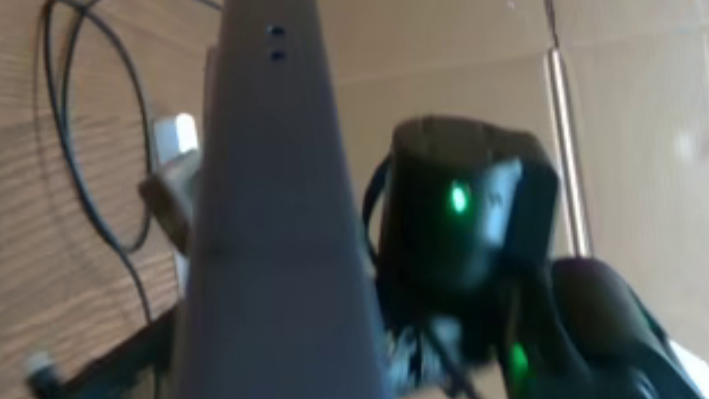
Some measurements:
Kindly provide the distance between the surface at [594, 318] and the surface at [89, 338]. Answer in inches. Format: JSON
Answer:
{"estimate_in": 12.3}
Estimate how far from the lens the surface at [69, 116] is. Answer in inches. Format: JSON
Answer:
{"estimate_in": 18.9}
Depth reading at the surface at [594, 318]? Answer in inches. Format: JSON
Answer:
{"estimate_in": 13.3}
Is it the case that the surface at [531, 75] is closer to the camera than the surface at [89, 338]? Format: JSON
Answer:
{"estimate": false}
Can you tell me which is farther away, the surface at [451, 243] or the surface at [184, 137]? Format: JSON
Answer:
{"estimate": "surface at [184, 137]"}
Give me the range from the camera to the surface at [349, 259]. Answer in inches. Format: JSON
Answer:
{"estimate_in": 3.0}
